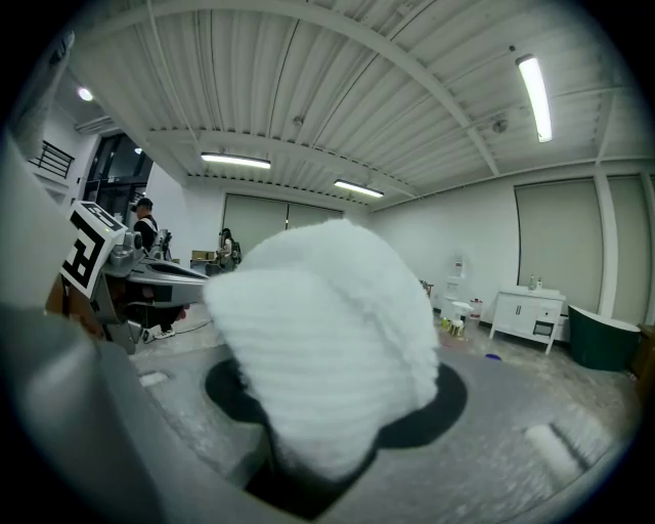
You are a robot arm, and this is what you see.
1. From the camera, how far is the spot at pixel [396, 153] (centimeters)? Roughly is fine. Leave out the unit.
218
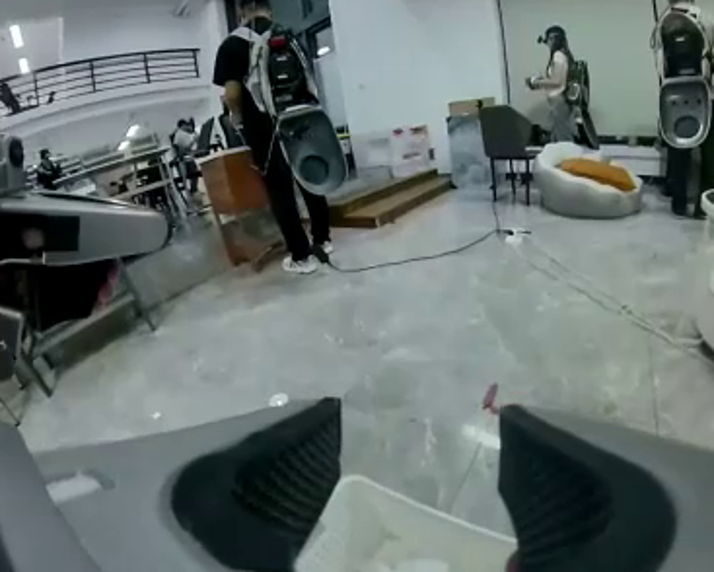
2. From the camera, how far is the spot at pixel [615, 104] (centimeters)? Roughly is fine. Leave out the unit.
200
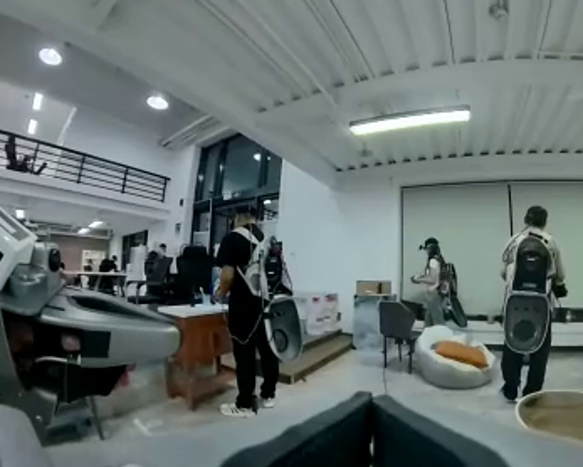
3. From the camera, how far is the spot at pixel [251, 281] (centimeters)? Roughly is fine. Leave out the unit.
178
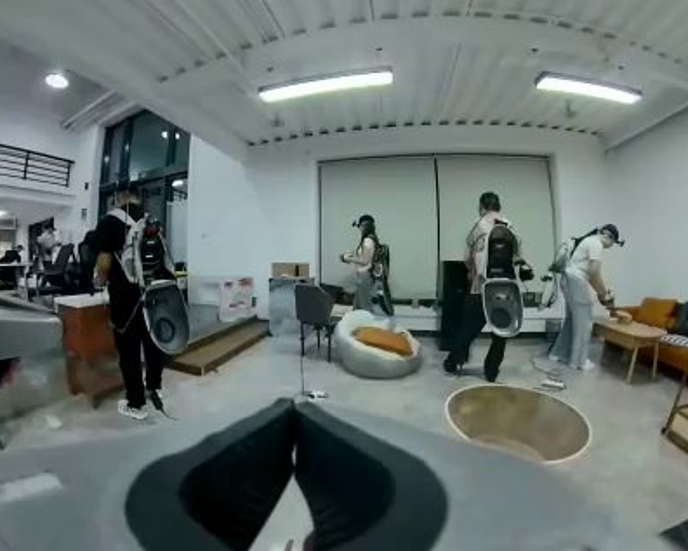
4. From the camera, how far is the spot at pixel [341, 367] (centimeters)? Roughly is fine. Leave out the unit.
252
